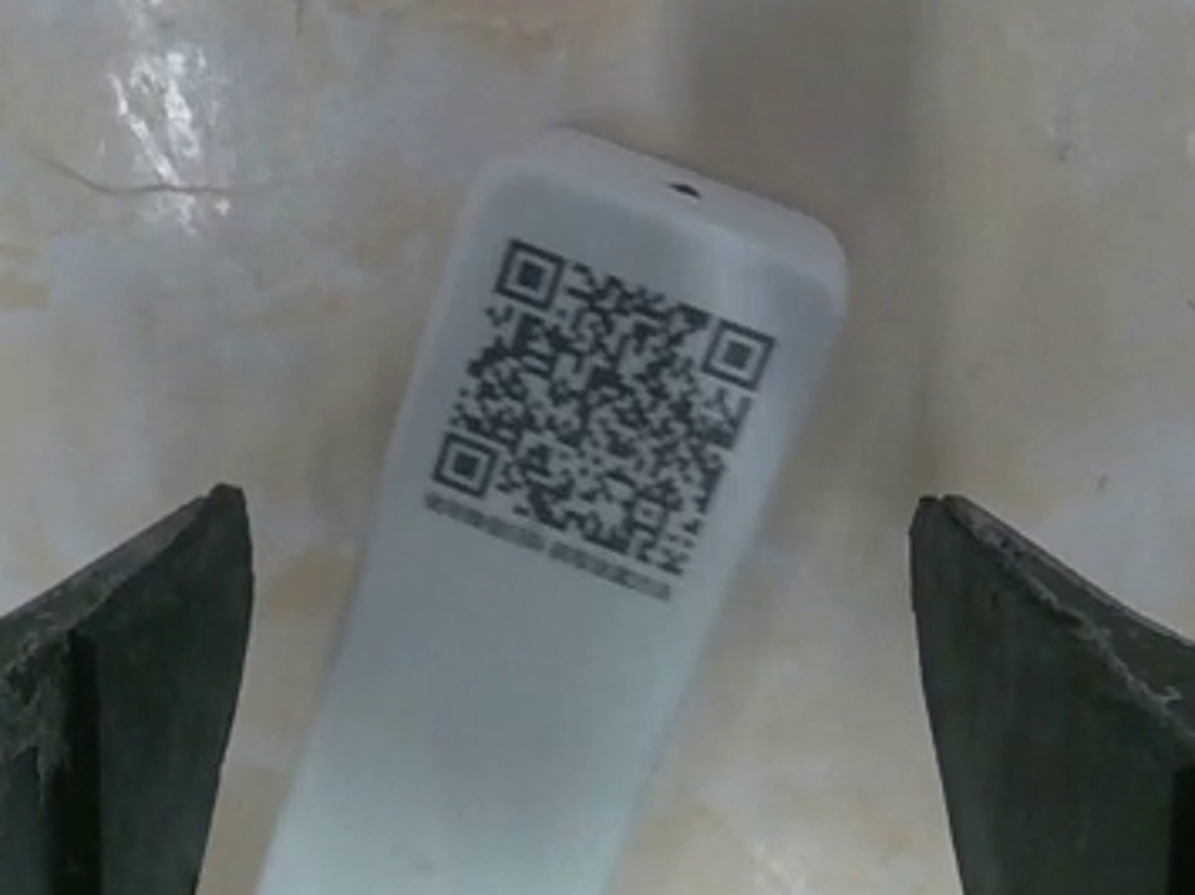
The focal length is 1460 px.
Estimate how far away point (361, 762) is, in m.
0.148
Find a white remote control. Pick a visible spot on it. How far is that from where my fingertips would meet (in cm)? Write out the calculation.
Where the fingertips would meet: pixel (578, 527), depth ≈ 14.9 cm
White remote control: pixel (641, 297), depth ≈ 12.8 cm
Ahead = object depth - fingertip depth = 12.8 - 14.9 = -2.1 cm
Right of the fingertips ≈ 0.6 cm
Down from the fingertips ≈ -2.3 cm
Total distance = sqrt(ahead^2 + right^2 + down^2) = sqrt((-2.1)^2 + 0.6^2 + (-2.3)^2) = 3.2 cm
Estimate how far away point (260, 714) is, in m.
0.173
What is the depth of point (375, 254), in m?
0.152
